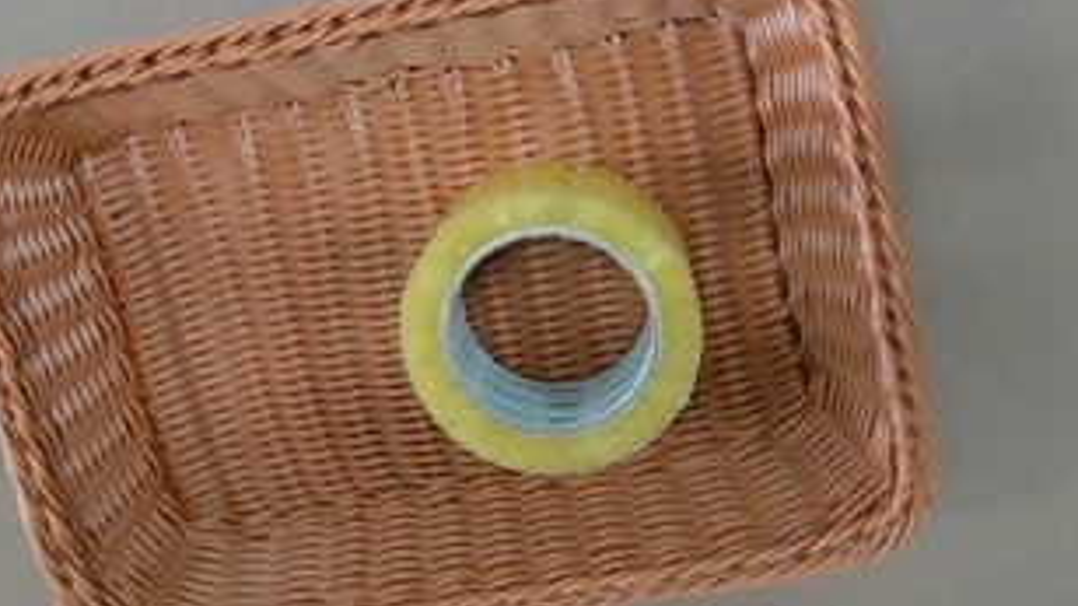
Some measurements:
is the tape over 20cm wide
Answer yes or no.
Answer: No.
